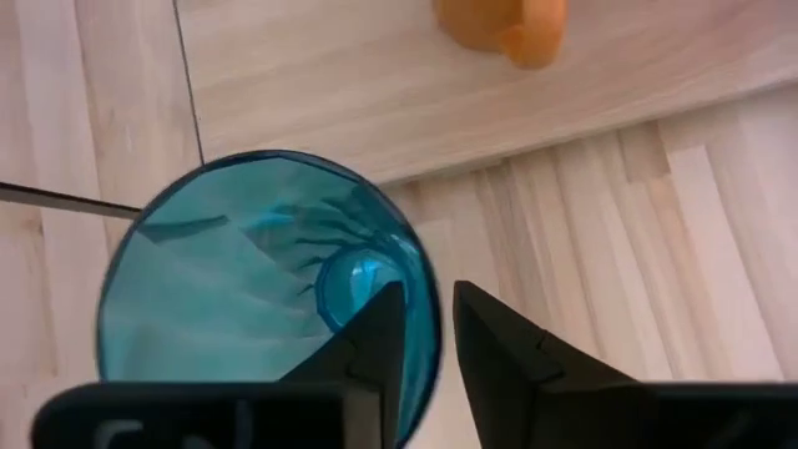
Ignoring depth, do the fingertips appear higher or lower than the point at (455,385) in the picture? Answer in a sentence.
The fingertips are higher in the picture.
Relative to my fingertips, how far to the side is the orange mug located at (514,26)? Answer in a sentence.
To line the gripper up with the orange mug located at (514,26), it needs to move 32 millimeters to the right.
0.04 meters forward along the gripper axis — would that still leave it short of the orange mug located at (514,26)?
yes
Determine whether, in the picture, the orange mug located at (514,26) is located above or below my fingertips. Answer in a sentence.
In the picture, the orange mug located at (514,26) is above the fingertips.
